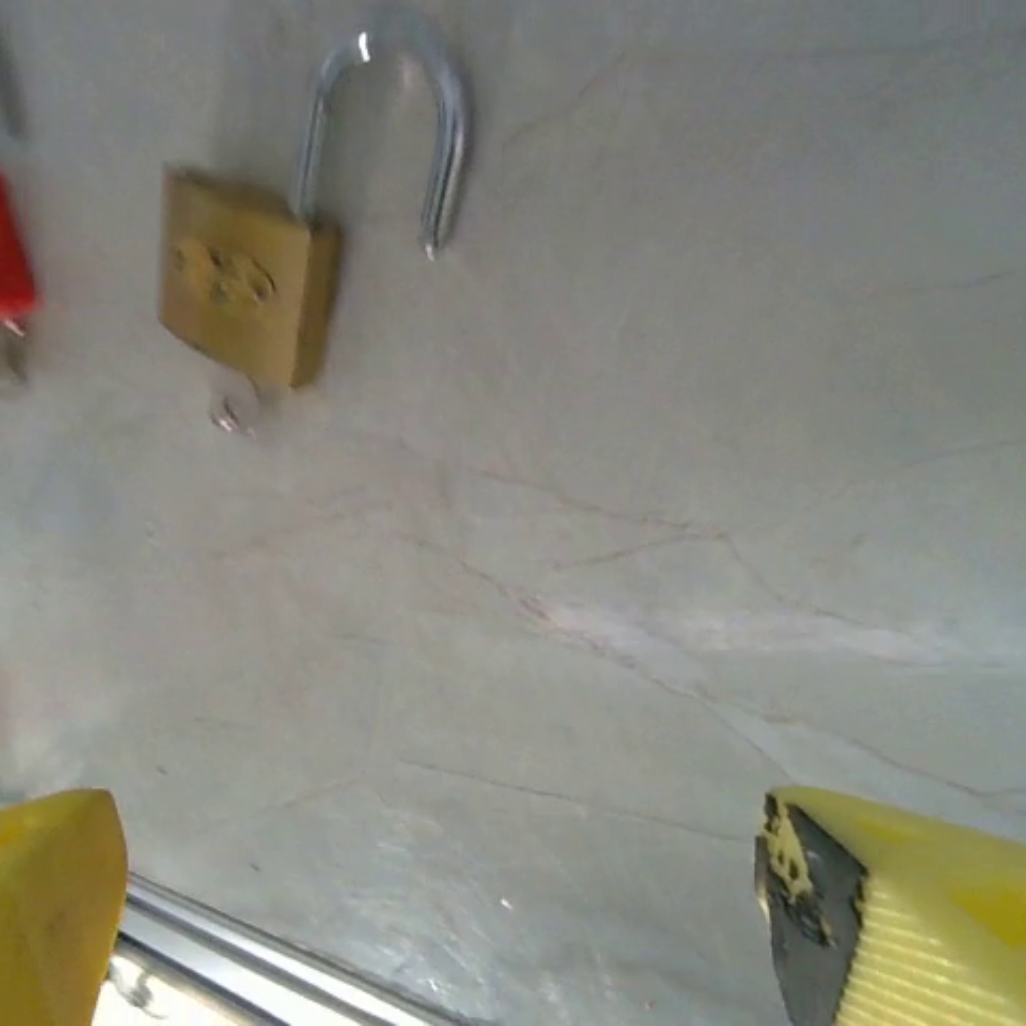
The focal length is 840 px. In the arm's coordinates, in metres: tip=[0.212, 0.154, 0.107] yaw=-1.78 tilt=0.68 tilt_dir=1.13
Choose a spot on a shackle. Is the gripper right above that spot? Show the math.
Shackle: pixel (398, 33)
Going straight down, the gripper lands at: (728, 579)
Offset right in the picture ≈ -0.072 m
Offset up in the picture ≈ 0.102 m
Picture right, in the arm's axes = (cos(yaw), sin(yaw)) = (cos(-1.78), sin(-1.78)) = (-0.208, -0.978)
Picture up, in the arm's axes = (-sin(yaw), cos(yaw)) = (0.978, -0.208)
Move = offset right · picture right + offset up · picture up = -0.072 · (-0.208, -0.978) + 0.102 · (0.978, -0.208) = (0.115, 0.049) m
Goal = tip + move = (0.212, 0.154) + (0.115, 0.049) = (0.327, 0.203) m
Distance to move = √(0.115² + 0.049²) = 0.125 m
Lined up (within 0.02 m)? 0.125 ≥ 0.02, so no
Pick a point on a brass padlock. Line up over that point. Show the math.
Brass padlock: pixel (251, 257)
Going straight down, the gripper lands at: (728, 579)
Offset right in the picture ≈ -0.106 m
Offset up in the picture ≈ 0.059 m
Picture right, in the arm's axes = (cos(yaw), sin(yaw)) = (cos(-1.78), sin(-1.78)) = (-0.208, -0.978)
Picture up, in the arm's axes = (-sin(yaw), cos(yaw)) = (0.978, -0.208)
Move = offset right · picture right + offset up · picture up = -0.106 · (-0.208, -0.978) + 0.059 · (0.978, -0.208) = (0.080, 0.091) m
Goal = tip + move = (0.212, 0.154) + (0.080, 0.091) = (0.292, 0.245) m
Distance to move = √(0.080² + 0.091²) = 0.121 m
Lined up before moving (within 0.02 m)? 0.121 ≥ 0.02, so no
